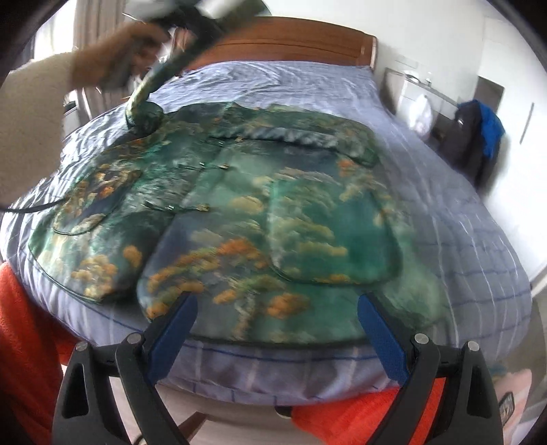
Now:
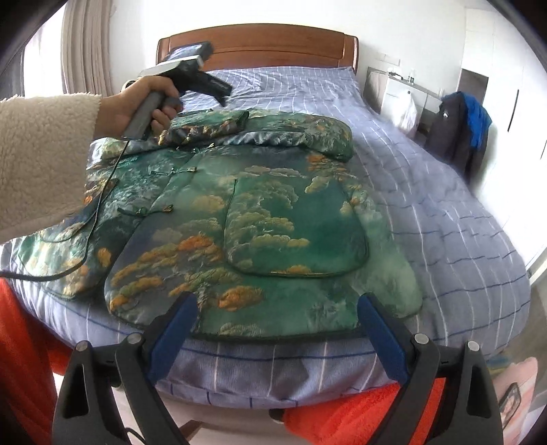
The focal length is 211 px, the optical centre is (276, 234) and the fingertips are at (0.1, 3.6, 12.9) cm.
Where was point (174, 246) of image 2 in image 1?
[214, 249]
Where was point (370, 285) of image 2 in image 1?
[402, 295]
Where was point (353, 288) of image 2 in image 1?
[387, 297]
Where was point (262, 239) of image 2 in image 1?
[307, 247]
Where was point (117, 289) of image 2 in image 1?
[154, 294]
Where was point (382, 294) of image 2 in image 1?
[410, 303]
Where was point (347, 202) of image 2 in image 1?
[380, 212]
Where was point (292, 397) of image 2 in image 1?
[319, 396]
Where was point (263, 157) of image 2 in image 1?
[295, 159]
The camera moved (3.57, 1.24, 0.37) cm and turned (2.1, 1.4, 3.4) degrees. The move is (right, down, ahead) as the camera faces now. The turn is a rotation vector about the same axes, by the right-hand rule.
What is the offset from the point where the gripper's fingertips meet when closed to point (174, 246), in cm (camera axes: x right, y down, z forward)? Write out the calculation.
Match in image 1: (214, 249)
Lens distortion: too large to triangulate
Estimated depth: about 17.8 cm
Right of the camera: about -9.5 cm
Down from the camera: about 1.1 cm
Offset = (right, down, depth) - fingertips = (-9.5, 1.1, 17.8) - (0.1, 3.6, 12.9) = (-9.6, -2.5, 4.9) cm
Between the fingers? no
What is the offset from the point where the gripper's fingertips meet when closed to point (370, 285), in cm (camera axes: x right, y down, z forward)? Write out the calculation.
Match in image 1: (402, 295)
Lens distortion: too large to triangulate
Estimated depth: about 16.2 cm
Right of the camera: about 8.0 cm
Down from the camera: about 4.4 cm
Offset = (right, down, depth) - fingertips = (8.0, 4.4, 16.2) - (0.1, 3.6, 12.9) = (7.9, 0.8, 3.3) cm
Between the fingers? no
